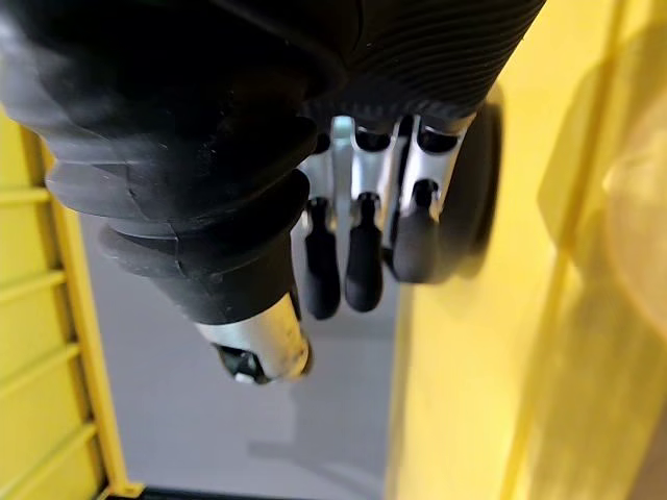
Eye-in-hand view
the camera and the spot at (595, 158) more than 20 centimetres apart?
no
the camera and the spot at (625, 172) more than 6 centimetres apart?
yes
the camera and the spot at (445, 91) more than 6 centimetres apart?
yes
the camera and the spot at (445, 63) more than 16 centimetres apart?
no
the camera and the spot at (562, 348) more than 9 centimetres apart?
yes
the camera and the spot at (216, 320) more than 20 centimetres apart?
no
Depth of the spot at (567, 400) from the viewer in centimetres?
16.3
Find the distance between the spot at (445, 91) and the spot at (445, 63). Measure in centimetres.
0.9
